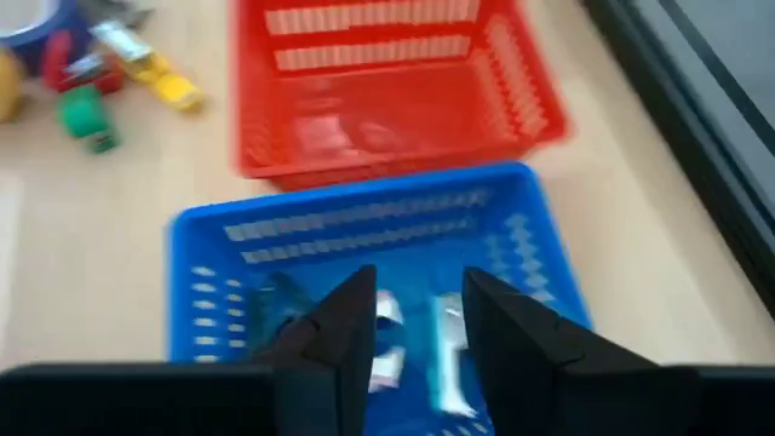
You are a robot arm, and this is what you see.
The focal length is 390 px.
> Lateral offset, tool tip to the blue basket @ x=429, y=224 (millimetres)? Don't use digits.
Twelve millimetres right
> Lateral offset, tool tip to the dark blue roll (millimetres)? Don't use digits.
Two hundred seventeen millimetres left
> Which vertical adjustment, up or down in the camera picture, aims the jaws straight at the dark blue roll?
Up
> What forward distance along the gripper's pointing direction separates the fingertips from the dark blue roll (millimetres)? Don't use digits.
One hundred forty-nine millimetres
